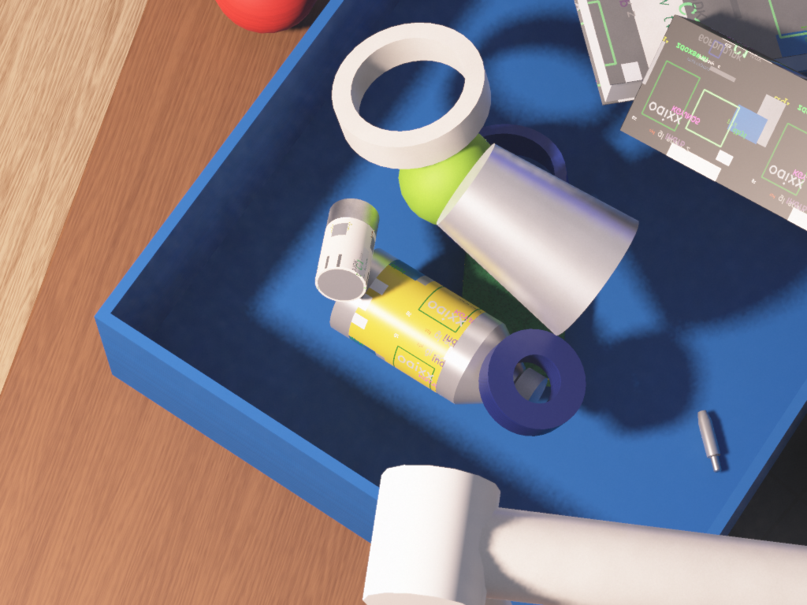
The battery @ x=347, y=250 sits 1.73 m from the camera.
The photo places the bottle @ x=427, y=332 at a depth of 1.74 m.
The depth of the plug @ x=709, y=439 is 1.80 m.
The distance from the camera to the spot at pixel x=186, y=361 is 1.82 m.
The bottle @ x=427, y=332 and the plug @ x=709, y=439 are 0.21 m apart.
